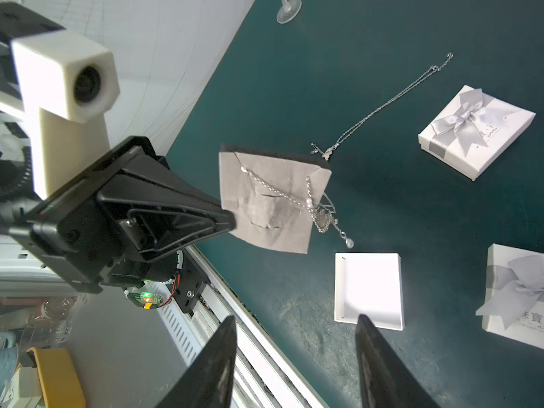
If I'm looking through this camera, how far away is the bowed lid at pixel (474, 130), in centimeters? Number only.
22.8

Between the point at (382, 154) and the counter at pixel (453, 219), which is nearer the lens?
counter at pixel (453, 219)

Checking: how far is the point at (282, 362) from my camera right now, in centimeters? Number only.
30.7

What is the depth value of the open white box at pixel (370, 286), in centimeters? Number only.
26.7

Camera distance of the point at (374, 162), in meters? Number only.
0.316

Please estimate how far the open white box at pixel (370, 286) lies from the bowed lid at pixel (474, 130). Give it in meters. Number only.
0.198

